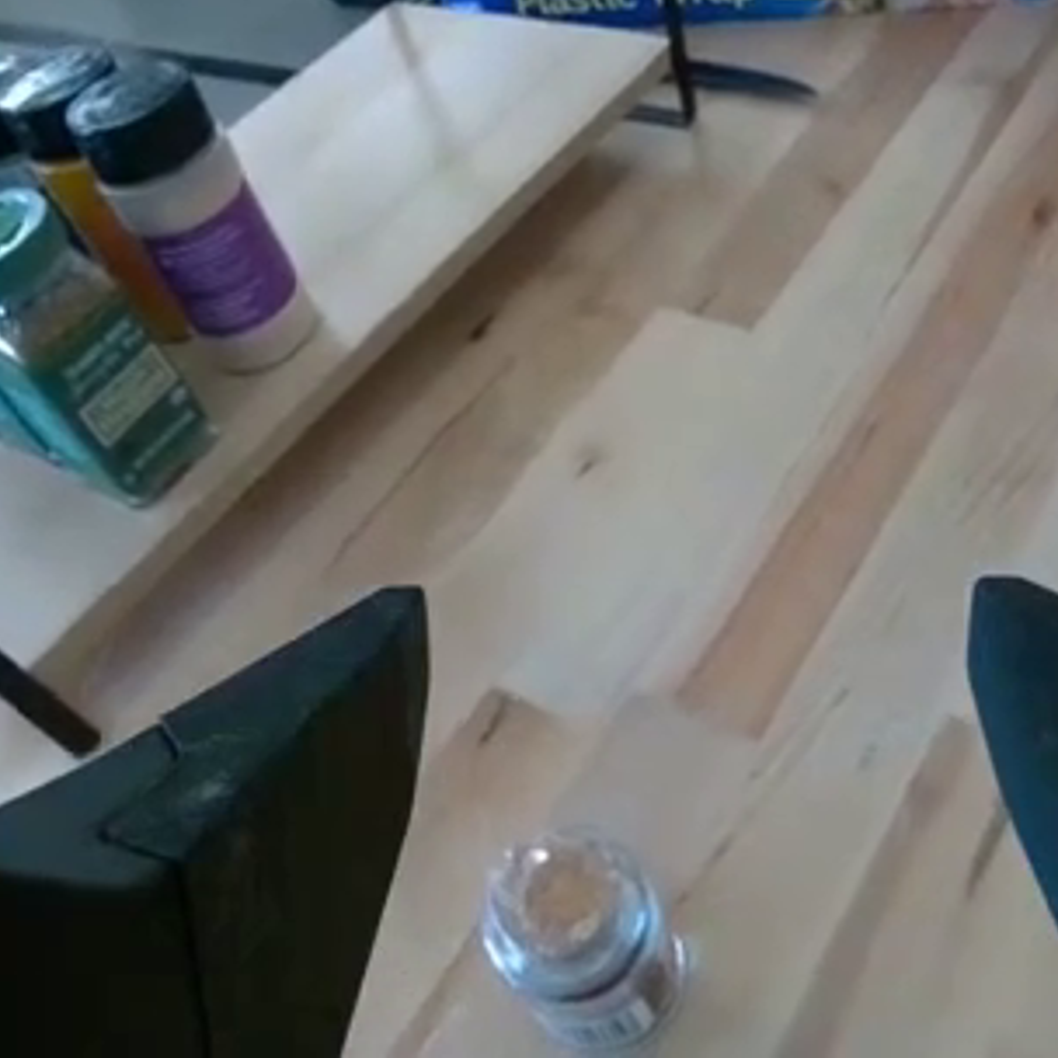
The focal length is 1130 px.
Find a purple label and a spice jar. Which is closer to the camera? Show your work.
Purple label: at (231, 273), depth ~ 41.0 cm
Spice jar: at (579, 937), depth ~ 25.1 cm
Depths: 25.1 < 41.0
Closer to the camera: spice jar
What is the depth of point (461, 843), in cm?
33.6
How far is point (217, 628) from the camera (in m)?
0.416
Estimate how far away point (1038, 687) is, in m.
0.091
